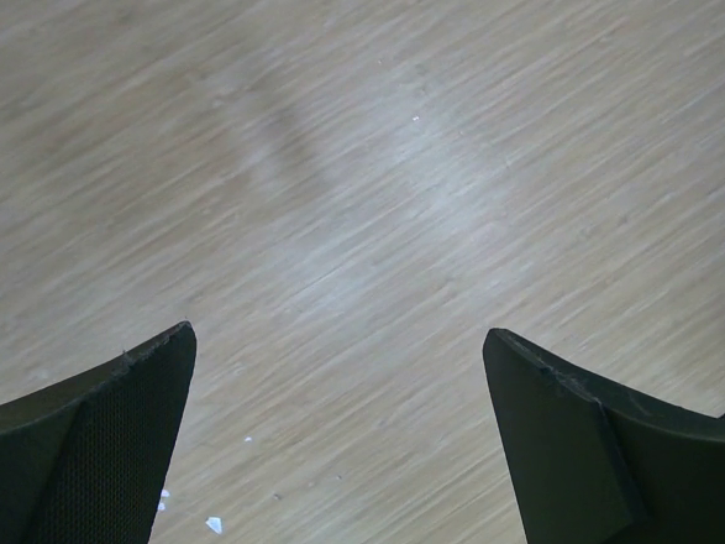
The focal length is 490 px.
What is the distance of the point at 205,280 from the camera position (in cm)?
28.6

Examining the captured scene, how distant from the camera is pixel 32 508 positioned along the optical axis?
0.229ft

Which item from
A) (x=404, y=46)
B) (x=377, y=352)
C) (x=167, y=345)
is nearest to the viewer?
(x=167, y=345)

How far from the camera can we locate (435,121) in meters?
0.298

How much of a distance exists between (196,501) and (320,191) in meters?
0.226

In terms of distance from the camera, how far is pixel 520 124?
314 millimetres

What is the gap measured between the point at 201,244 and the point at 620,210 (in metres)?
0.294

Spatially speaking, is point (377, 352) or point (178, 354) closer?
point (178, 354)

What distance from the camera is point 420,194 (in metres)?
0.309

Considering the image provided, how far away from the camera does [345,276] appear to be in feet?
1.019

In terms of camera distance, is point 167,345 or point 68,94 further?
point 68,94

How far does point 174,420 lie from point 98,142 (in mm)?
184

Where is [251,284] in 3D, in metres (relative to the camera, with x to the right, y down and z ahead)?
(-0.068, 0.008, 0.295)

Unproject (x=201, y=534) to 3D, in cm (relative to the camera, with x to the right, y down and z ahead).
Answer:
(-11.3, 18.5, 33.6)

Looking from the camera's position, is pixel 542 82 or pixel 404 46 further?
pixel 542 82

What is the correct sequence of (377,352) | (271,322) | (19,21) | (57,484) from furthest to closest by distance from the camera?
(377,352)
(271,322)
(19,21)
(57,484)

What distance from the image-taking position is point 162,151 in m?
0.260

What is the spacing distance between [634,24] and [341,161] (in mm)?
214

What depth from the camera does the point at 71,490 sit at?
0.261 ft

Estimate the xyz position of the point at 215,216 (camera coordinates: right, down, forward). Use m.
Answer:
(-0.084, -0.032, 0.277)

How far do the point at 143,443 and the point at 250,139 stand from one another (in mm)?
198

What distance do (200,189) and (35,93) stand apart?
0.090 metres

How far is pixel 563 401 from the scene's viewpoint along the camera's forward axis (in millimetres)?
96
